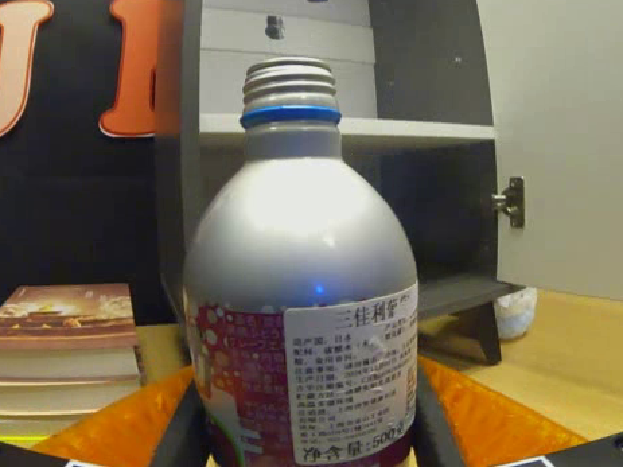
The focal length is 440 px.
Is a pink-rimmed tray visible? No
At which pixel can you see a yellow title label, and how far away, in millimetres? I can't answer that: there isn't a yellow title label in the photo.
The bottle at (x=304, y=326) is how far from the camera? The camera is 89 mm from the bottle at (x=304, y=326).
